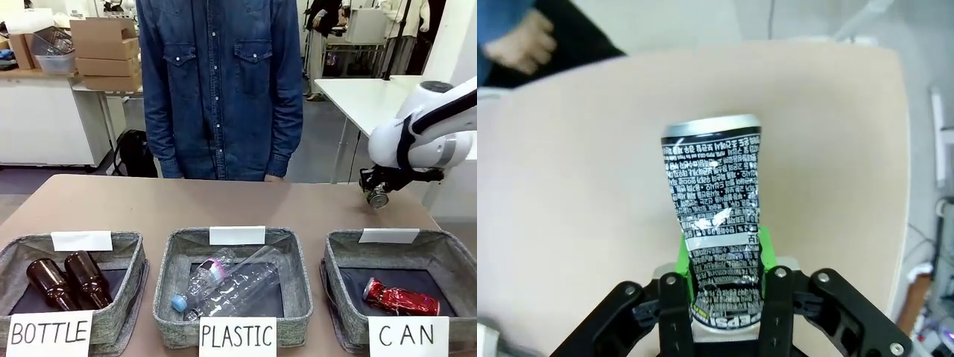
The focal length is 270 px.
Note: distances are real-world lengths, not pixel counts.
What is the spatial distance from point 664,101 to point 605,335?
16.7 centimetres

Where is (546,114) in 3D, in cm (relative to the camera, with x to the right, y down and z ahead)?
(-15.6, -6.3, 20.4)

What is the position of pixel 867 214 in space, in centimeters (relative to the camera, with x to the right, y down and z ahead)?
(12.8, 2.7, 20.9)

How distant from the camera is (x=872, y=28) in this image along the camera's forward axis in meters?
0.942

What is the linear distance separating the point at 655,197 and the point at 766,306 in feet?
0.469

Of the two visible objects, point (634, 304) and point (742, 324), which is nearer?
point (634, 304)

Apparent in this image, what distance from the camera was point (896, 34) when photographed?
0.937 meters

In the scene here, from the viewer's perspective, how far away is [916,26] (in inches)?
36.24

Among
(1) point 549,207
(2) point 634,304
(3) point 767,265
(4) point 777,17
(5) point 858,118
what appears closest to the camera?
(2) point 634,304

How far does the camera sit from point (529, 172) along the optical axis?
214 mm

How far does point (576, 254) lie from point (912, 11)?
5.283ft

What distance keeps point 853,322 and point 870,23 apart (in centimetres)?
132.3

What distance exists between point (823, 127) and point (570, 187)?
0.218 m

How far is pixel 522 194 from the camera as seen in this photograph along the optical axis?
217 mm

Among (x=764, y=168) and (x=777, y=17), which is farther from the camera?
(x=777, y=17)

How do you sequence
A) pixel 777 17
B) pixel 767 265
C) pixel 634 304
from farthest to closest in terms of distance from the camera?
pixel 777 17, pixel 767 265, pixel 634 304

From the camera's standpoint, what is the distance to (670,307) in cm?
9.3

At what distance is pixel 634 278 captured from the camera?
0.224 meters

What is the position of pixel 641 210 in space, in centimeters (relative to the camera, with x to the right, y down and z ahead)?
(-6.3, 2.2, 21.4)

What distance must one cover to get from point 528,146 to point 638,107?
0.392 feet

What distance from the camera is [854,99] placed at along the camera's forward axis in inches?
7.62

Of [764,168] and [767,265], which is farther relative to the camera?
[764,168]

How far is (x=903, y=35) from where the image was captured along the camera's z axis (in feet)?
3.065
